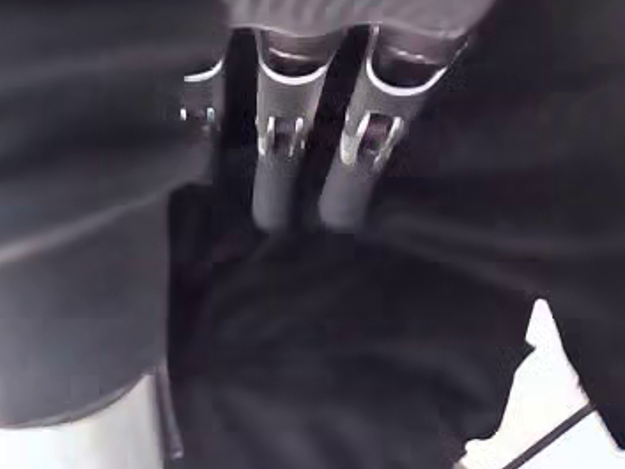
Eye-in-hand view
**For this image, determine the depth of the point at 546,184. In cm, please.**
Around 11.7cm

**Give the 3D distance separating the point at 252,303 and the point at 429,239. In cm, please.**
Around 4.2cm

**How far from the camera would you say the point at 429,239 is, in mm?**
Around 126mm

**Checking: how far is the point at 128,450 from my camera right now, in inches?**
Around 2.6in

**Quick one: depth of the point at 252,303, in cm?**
Around 12.7cm

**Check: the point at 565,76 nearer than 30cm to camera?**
Yes

